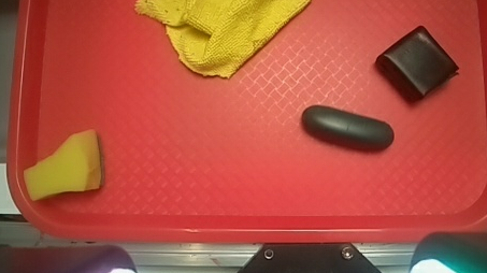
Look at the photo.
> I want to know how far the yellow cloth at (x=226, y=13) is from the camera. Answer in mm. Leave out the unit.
286
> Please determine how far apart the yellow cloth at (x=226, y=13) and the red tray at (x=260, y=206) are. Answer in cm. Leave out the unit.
16.1
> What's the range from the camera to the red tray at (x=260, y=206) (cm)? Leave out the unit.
29.5
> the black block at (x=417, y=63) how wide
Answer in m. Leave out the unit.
0.045
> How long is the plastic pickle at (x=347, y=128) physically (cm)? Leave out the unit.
7.7
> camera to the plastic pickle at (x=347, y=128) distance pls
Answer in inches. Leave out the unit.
11.1
